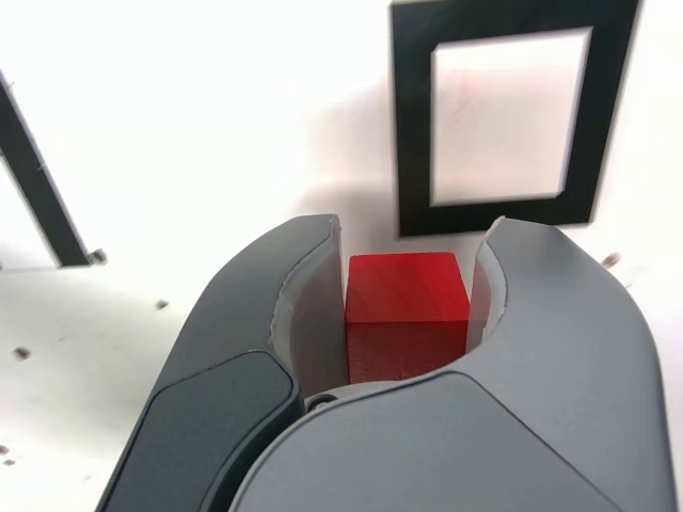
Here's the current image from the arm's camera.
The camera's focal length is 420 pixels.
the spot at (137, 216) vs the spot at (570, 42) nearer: The spot at (570, 42).
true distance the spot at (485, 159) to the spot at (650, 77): 7.3 cm.
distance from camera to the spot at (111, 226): 21.8 cm.
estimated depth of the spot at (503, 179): 19.8 cm.
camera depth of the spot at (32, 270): 23.4 cm.
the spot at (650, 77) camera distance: 17.4 cm.
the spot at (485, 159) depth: 19.4 cm.
